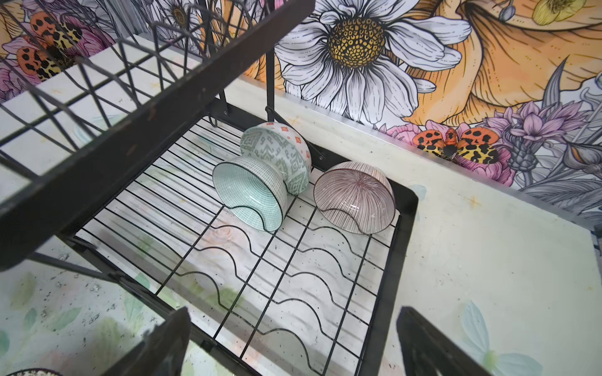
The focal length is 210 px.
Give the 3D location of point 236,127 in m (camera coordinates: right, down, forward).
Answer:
(-0.113, -0.128, 0.402)

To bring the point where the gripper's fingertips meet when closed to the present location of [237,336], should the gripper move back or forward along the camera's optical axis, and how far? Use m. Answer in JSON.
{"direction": "forward", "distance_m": 0.168}

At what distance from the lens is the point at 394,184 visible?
31.5 centimetres

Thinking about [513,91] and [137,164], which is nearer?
[137,164]

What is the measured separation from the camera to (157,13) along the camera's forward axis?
1.780 ft

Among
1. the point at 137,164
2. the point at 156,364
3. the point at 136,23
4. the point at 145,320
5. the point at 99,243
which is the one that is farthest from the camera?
the point at 136,23

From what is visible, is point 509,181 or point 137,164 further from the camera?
point 509,181

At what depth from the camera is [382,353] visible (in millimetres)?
205

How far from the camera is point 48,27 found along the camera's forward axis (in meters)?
0.48

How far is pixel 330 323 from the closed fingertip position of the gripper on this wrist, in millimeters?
212

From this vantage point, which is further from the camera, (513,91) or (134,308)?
(513,91)

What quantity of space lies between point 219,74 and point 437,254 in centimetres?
37.8

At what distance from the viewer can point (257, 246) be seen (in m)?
0.32

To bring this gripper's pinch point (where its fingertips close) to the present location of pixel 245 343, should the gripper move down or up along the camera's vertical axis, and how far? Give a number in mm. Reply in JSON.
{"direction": "down", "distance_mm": 116}

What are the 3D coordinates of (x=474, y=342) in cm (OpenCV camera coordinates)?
(24.1, 18.0, 28.2)

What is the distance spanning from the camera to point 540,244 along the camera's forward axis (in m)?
0.36

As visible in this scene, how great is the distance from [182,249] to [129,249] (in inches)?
2.95

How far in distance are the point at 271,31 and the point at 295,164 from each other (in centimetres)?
16.0

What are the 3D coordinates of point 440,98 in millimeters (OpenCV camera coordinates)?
(263, -171, 382)

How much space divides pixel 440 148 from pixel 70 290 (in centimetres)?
66.7

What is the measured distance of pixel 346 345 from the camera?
0.26 meters

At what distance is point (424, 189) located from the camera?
1.297ft

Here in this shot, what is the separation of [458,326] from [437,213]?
16.4cm

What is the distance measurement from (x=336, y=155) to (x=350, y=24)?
22.6 centimetres

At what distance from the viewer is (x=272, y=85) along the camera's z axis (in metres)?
0.29

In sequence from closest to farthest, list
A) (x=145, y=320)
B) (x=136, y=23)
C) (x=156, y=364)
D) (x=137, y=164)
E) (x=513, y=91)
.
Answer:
(x=156, y=364), (x=137, y=164), (x=145, y=320), (x=513, y=91), (x=136, y=23)

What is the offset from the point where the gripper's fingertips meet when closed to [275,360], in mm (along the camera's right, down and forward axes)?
(-23, 131, 160)
